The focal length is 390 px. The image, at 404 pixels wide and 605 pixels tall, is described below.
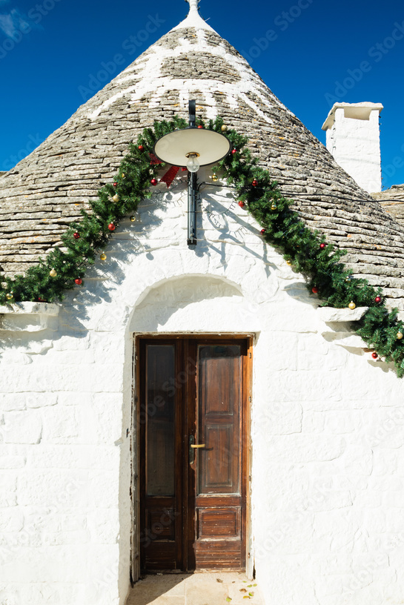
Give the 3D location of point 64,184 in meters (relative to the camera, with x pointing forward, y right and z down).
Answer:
(4.10, -1.47, -1.25)

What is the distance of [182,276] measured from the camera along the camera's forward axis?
149 inches

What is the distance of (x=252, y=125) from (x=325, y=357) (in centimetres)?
289

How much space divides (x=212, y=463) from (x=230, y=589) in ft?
4.08

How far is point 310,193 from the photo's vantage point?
4.27 meters

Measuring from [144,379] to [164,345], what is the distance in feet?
1.40

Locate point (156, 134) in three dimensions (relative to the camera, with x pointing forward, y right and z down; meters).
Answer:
(3.75, -0.45, -1.63)

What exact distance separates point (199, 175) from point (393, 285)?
2204mm

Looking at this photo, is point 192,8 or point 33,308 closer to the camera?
point 33,308

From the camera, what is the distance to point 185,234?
3.76m

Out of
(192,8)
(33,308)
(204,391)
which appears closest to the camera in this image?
(33,308)

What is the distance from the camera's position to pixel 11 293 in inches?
132

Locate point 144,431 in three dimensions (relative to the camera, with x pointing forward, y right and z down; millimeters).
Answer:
(4182, -632, 1410)

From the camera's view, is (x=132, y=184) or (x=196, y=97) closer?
(x=132, y=184)

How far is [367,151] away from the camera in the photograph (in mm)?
9193

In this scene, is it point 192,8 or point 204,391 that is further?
point 192,8

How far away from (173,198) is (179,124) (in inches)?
28.0

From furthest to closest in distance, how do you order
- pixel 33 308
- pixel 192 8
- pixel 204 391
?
pixel 192 8 > pixel 204 391 > pixel 33 308

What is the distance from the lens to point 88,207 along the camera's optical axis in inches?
151

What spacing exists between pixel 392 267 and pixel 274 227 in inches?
52.6

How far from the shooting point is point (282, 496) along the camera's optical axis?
367 cm

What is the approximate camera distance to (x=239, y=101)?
197 inches

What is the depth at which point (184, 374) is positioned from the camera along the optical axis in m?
4.19
